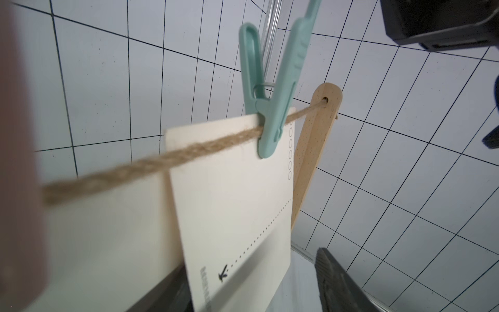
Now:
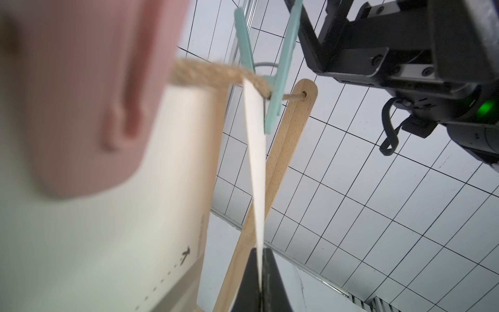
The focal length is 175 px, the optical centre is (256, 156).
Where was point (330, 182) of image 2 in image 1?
[370, 187]
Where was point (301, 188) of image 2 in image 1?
[336, 192]
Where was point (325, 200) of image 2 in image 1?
[365, 206]
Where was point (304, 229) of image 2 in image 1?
[341, 238]
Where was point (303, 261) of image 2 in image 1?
hidden
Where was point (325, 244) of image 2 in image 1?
[367, 256]
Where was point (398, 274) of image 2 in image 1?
[466, 301]
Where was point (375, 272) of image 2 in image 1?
[432, 295]
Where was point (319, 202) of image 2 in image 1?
[357, 209]
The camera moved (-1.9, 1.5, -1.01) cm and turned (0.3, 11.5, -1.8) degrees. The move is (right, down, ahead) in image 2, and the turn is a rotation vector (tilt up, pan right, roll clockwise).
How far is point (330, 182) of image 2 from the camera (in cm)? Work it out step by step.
Same point in image 1: (370, 187)
Lens distortion: small
Without the rotation = (370, 187) rotated by (-0.3, -11.5, 1.8) degrees = (324, 188)
Disparity in x = 324 - 330 = -6 px, too small to triangulate
Estimated depth ≈ 52.7 cm
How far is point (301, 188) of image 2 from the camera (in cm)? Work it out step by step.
Same point in image 1: (336, 192)
Lens distortion: small
Without the rotation = (336, 192) rotated by (-0.3, -11.5, 1.8) degrees = (296, 192)
Disparity in x = 296 - 301 = -5 px, too small to triangulate
Estimated depth ≈ 56.4 cm
